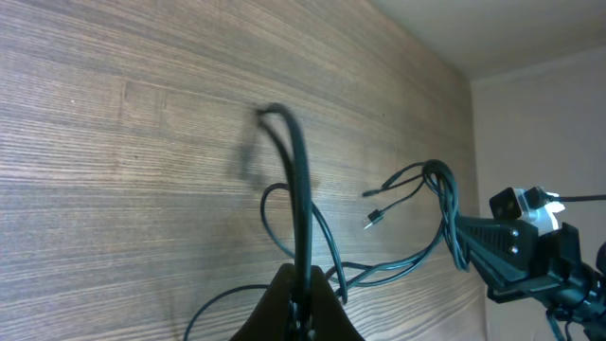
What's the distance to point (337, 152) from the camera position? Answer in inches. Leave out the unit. 19.1
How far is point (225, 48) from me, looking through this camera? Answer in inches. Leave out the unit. 14.3
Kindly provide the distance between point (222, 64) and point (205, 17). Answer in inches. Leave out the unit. 2.2
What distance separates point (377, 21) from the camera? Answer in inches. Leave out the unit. 23.9
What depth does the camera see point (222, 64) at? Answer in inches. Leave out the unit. 14.1
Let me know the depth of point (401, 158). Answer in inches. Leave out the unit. 24.3
